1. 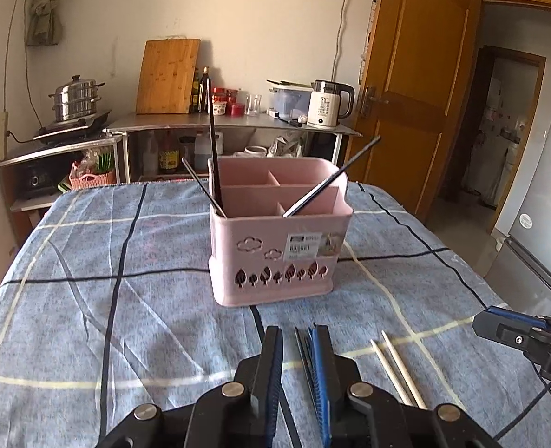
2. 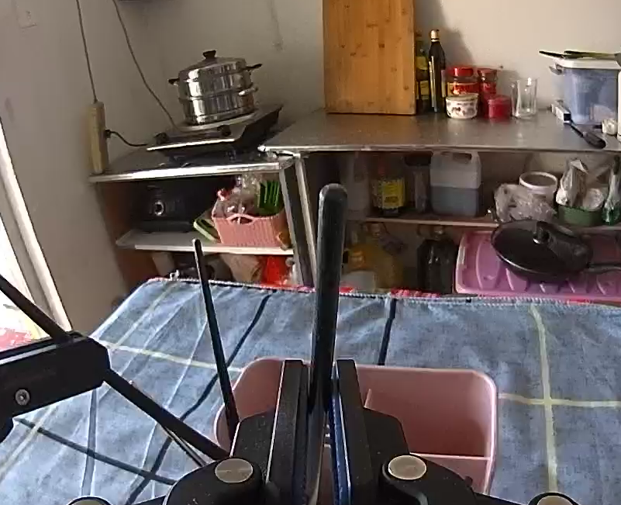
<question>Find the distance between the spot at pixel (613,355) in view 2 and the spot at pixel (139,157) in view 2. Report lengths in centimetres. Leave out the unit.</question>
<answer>152.1</answer>
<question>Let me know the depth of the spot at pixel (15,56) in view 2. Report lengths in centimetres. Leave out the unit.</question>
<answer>115.5</answer>
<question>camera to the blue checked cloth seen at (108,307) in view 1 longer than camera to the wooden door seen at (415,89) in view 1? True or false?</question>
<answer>False</answer>
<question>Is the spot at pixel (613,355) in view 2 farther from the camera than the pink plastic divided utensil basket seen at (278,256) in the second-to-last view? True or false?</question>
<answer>True</answer>
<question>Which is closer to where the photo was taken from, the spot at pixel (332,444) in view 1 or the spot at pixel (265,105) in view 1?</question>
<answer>spot at pixel (332,444) in view 1</answer>
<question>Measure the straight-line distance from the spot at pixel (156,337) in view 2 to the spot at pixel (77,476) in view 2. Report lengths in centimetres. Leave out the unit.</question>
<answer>22.1</answer>
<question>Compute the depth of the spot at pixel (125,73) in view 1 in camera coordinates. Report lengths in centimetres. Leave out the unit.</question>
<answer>131.4</answer>
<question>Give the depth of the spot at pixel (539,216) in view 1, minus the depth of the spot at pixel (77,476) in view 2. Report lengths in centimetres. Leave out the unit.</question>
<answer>28.5</answer>
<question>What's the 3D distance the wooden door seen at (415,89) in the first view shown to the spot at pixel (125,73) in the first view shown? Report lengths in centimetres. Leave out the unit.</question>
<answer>165.6</answer>
